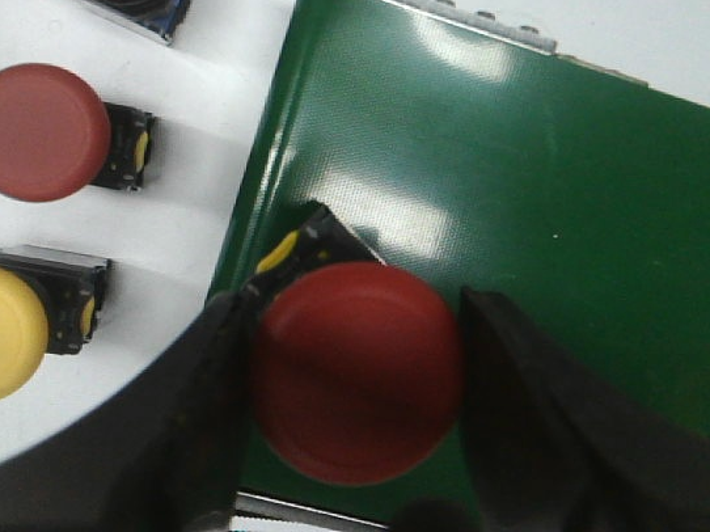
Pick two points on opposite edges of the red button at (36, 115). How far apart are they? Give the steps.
Physical span ≈ 3.7 cm
Edge pixels: (36, 64), (36, 201)
Span in pixels = 201 − 64 = 137 px
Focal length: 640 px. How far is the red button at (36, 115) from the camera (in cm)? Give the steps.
Distance = focal length × physical span / span in pixels = 640 × 3.7 / 137 = 17.3 cm
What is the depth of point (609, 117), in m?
0.199
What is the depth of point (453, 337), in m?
0.114
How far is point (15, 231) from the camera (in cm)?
24.6
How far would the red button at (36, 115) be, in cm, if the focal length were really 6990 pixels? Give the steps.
Distance = focal length × physical span / span in pixels = 6990 × 3.7 / 137 = 188.8 cm
